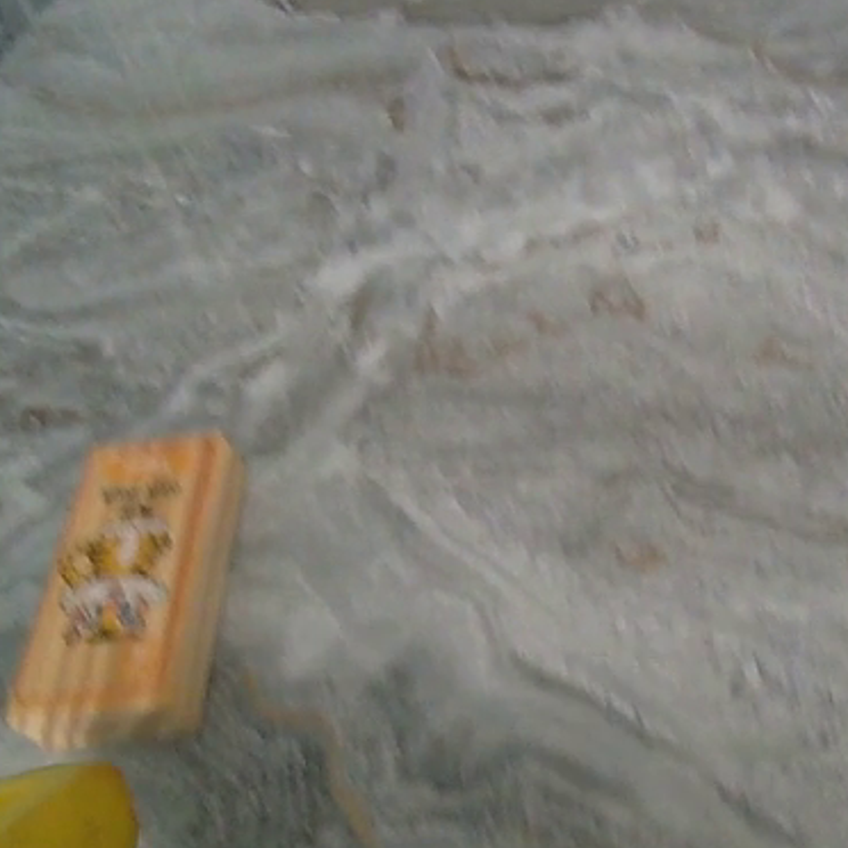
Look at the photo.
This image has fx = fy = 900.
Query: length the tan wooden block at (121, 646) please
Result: 6.1 cm
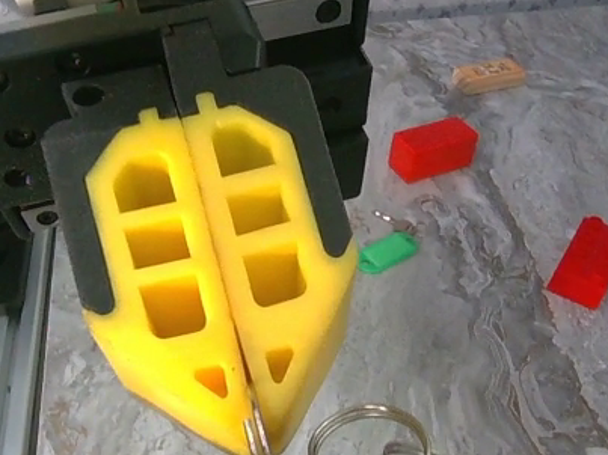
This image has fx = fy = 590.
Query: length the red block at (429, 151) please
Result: 6.8 cm
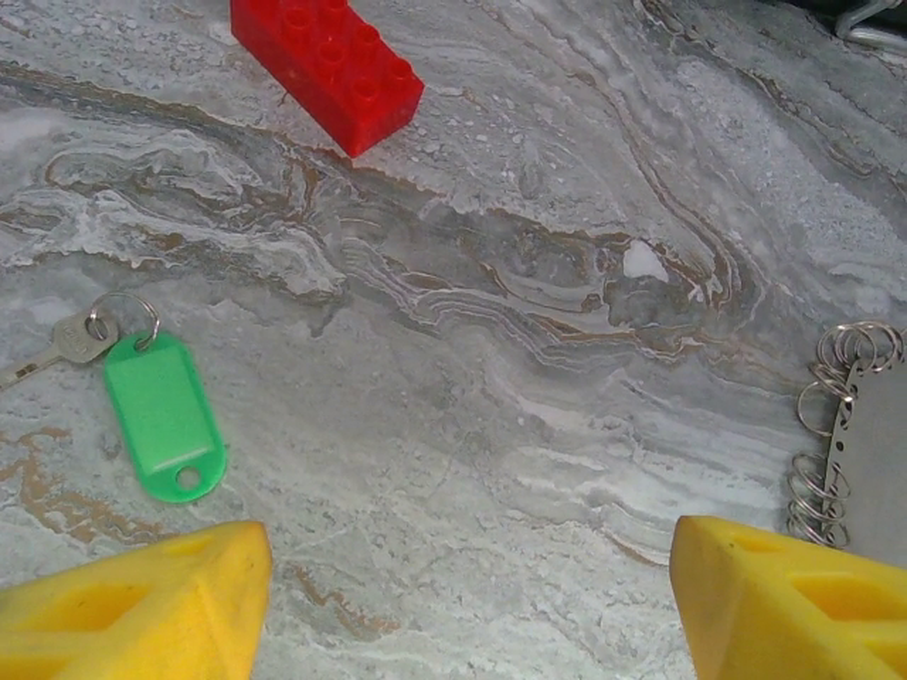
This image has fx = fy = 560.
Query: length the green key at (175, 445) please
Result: 4.9 cm
